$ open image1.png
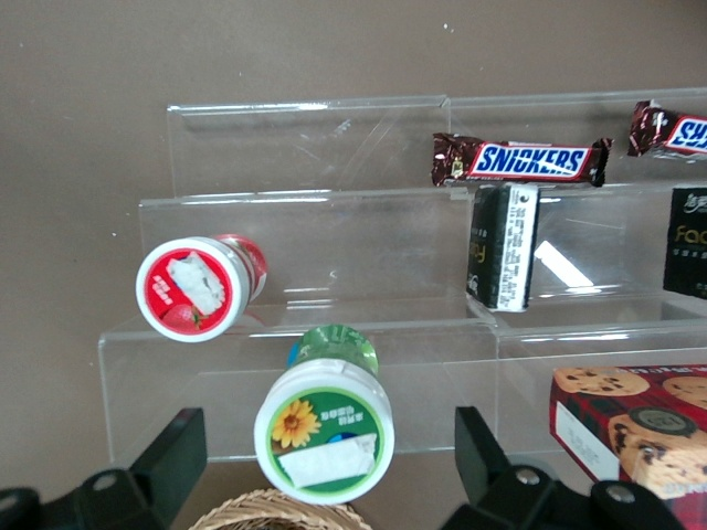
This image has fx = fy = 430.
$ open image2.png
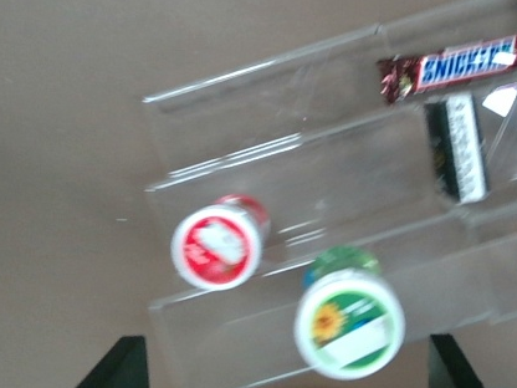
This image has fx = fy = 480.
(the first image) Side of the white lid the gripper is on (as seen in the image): right
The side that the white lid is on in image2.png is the right.
